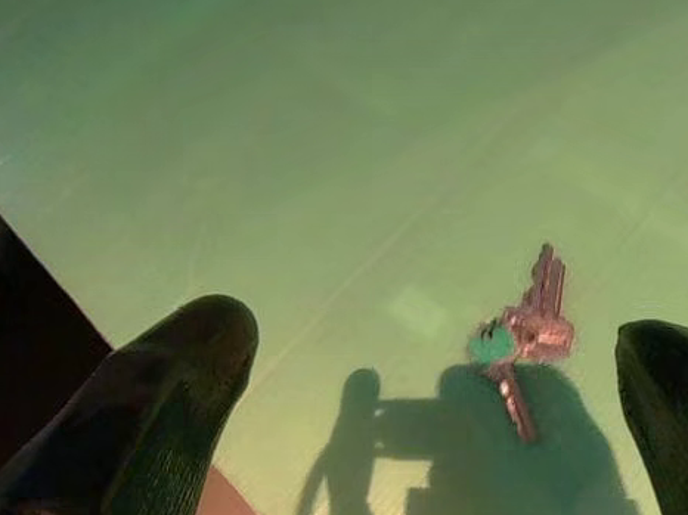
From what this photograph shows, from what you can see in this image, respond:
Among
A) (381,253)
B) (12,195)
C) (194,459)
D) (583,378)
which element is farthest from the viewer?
(12,195)

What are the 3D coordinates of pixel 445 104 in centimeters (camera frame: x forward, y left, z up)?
(29.4, -5.0, 7.5)

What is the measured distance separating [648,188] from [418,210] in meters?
0.10

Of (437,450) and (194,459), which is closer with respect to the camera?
(194,459)

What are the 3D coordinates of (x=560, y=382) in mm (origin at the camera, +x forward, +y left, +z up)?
(207, -78, -45)

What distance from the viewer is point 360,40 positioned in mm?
337

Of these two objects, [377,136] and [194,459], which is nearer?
[194,459]

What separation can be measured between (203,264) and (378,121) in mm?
111

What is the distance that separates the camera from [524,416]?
20.3 centimetres

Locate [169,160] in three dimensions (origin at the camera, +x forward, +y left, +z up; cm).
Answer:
(32.7, 9.3, 5.2)

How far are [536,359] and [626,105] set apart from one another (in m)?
0.13

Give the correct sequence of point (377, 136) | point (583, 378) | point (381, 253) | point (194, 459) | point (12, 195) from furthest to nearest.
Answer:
point (12, 195) → point (377, 136) → point (381, 253) → point (583, 378) → point (194, 459)

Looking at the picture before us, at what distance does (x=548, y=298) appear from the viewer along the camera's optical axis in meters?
0.22

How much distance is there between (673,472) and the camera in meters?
0.08

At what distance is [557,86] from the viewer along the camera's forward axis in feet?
0.92

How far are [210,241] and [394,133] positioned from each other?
0.337 ft

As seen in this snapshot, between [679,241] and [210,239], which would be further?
[210,239]

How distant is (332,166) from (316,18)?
11.7 cm

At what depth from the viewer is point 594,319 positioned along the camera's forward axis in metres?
0.22

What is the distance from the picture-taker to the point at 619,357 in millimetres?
101

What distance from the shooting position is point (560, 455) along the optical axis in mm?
196

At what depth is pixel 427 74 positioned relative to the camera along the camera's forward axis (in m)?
0.31

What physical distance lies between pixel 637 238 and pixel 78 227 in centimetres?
26.7
